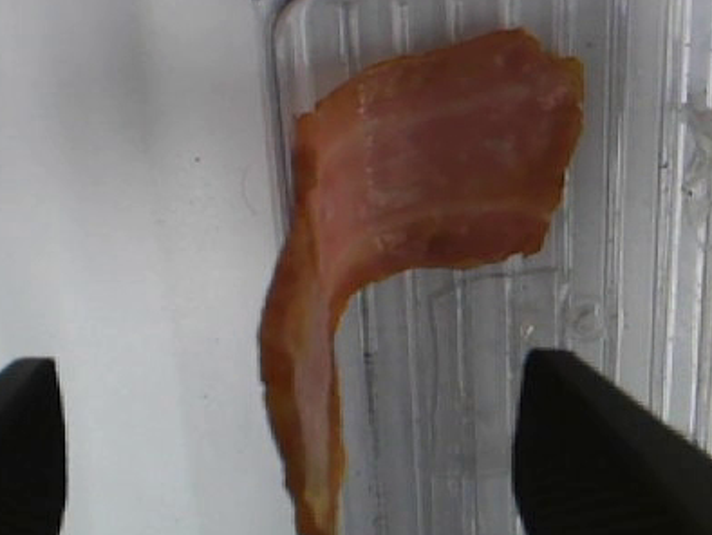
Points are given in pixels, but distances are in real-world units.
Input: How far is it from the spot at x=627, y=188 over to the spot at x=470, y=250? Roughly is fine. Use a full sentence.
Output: The distance from the spot at x=627, y=188 to the spot at x=470, y=250 is 4 centimetres.
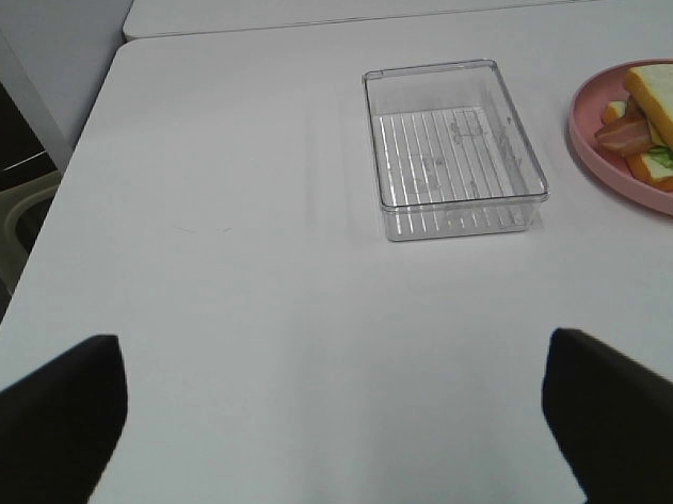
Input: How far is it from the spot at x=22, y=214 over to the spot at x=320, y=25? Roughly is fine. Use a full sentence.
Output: The distance from the spot at x=22, y=214 to the spot at x=320, y=25 is 54 centimetres.
